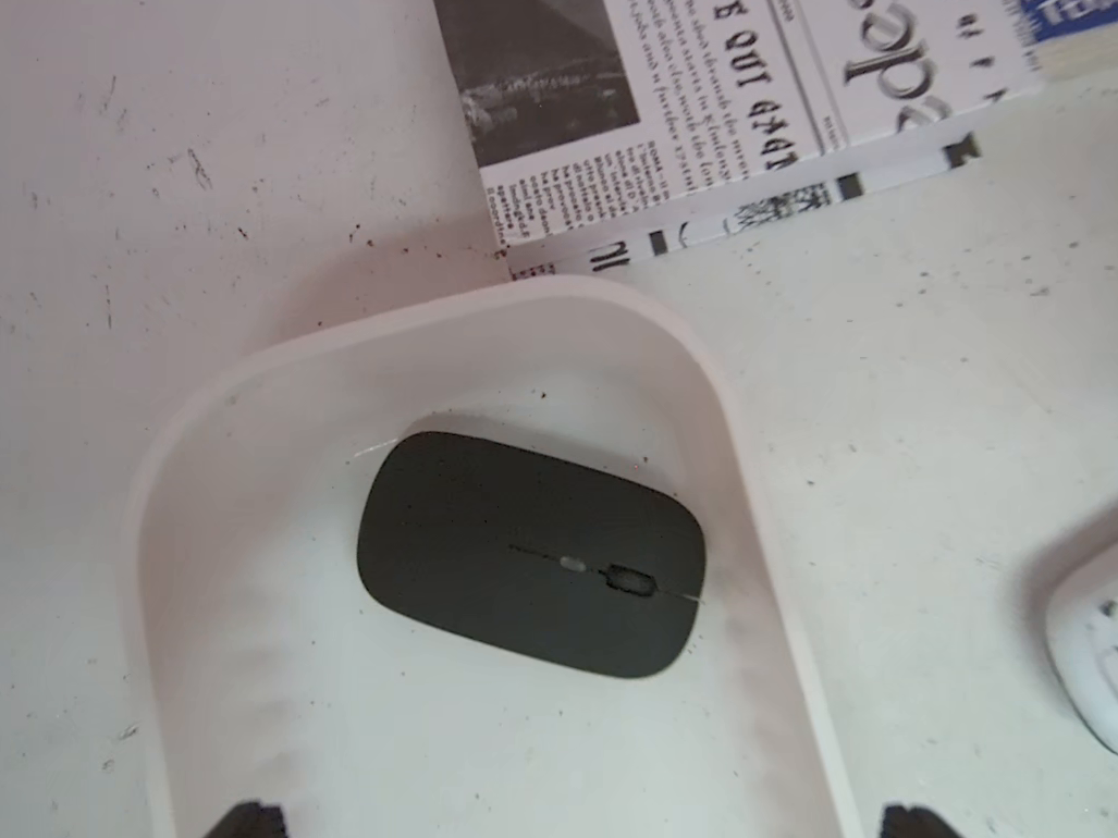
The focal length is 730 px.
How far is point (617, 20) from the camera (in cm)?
23.8
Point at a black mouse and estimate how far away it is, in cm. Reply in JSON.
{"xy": [533, 554], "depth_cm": 22.6}
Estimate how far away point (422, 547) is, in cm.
22.9
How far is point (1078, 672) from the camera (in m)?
0.225
